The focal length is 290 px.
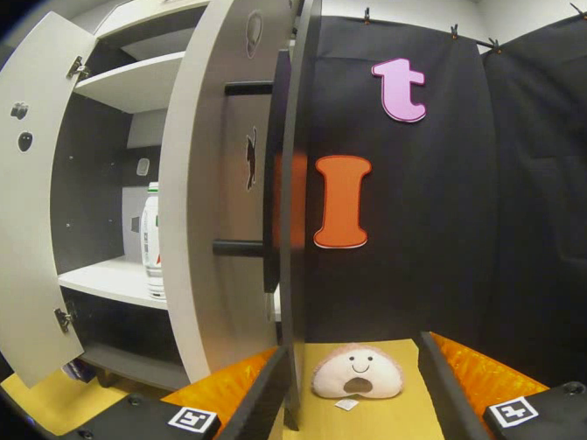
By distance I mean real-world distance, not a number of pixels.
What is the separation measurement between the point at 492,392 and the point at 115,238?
839 mm

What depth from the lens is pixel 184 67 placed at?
11.4cm

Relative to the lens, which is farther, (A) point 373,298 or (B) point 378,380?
(A) point 373,298

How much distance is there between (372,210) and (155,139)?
0.70 metres

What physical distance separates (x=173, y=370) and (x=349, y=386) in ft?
1.27

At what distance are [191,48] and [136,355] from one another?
63.3 centimetres

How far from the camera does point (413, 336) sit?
2.793 ft

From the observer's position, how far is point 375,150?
845 mm

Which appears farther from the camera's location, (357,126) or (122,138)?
(357,126)

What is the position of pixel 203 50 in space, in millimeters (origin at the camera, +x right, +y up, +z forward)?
(-52, 97, 113)

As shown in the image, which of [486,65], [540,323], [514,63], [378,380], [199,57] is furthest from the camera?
[486,65]

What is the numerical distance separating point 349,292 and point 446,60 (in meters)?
1.09

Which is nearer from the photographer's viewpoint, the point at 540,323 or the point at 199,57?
the point at 199,57

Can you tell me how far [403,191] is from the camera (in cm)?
84.7

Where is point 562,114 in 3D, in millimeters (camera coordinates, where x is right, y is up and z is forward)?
(883, 436, 545)

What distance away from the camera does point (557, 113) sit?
22.11 inches

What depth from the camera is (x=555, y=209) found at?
605 millimetres

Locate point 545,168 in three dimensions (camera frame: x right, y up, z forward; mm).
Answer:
(839, 213, 642)

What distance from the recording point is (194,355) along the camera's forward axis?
0.12m

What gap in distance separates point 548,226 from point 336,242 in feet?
2.41

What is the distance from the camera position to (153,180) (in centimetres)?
69.0

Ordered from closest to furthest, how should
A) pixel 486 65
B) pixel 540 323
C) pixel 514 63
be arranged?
pixel 540 323 → pixel 514 63 → pixel 486 65

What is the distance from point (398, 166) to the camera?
844 mm
